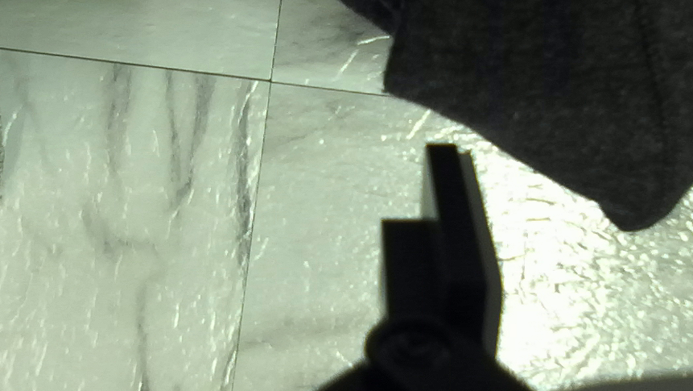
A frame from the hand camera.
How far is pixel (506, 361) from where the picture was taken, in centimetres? Approximately 31.5 cm
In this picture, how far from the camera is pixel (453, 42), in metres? Approximately 0.201 m
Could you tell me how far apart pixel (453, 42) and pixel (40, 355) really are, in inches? Approximately 6.7 in
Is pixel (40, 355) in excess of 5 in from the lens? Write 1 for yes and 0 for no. 1
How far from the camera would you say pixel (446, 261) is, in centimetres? Approximately 11.2 cm
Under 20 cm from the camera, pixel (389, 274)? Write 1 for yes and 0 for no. 1
